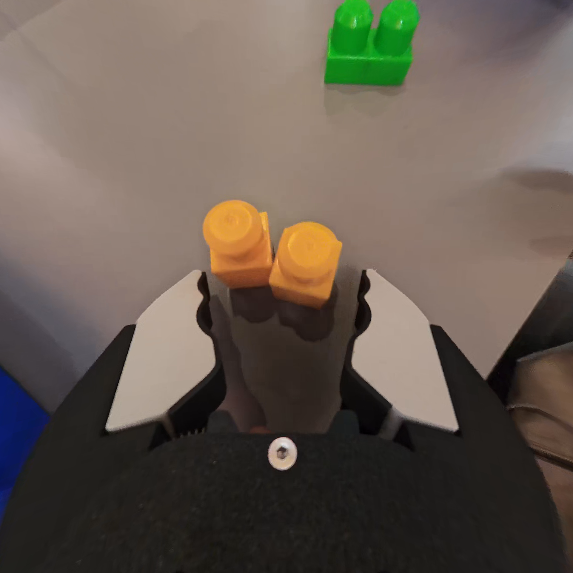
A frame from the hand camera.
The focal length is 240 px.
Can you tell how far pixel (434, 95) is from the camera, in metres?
0.194
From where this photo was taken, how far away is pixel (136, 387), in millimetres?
66
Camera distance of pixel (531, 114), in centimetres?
18.8
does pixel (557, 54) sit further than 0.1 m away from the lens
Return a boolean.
True
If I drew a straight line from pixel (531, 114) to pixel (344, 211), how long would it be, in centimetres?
17.2
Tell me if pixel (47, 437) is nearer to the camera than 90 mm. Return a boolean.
True
